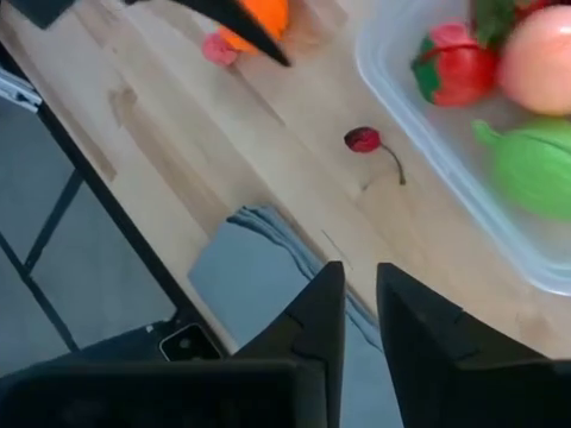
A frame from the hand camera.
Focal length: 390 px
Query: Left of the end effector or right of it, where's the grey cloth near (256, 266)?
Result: Left
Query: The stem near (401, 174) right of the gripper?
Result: Yep
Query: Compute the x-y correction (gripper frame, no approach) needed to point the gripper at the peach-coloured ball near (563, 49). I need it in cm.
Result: 9.6 centimetres to the right and 6.4 centimetres up
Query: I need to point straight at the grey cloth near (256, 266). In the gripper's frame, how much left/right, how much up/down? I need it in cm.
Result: 7.1 centimetres to the left and 9.1 centimetres down
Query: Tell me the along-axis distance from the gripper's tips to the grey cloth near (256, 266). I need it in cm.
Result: 17.4 centimetres
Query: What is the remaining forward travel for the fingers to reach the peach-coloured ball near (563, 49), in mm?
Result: 97 millimetres
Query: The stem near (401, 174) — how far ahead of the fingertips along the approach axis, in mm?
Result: 162 millimetres
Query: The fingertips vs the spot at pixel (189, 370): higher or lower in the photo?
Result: Higher
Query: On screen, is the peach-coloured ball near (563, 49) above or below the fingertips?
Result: Above
